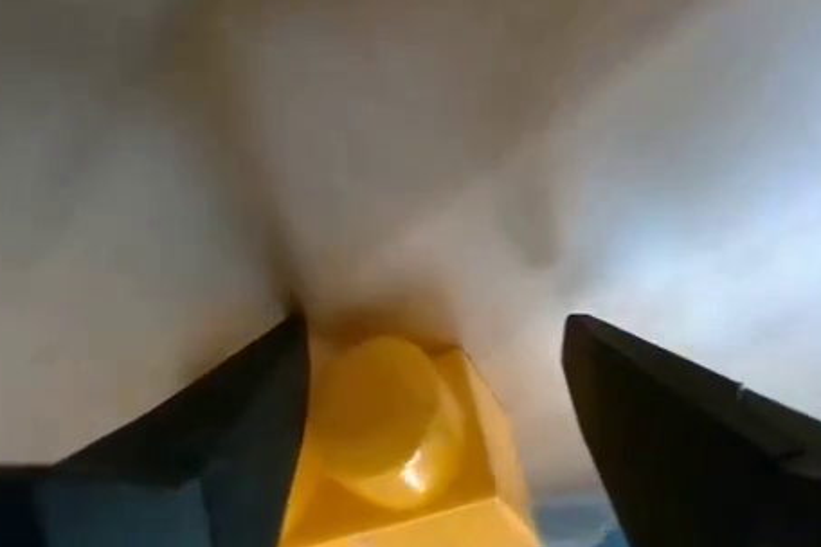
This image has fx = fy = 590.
The gripper should point straight at the yellow block at pixel (395, 441). How far must it move in each in-plane direction?
left: 0.3 inches / down: 0.1 inches
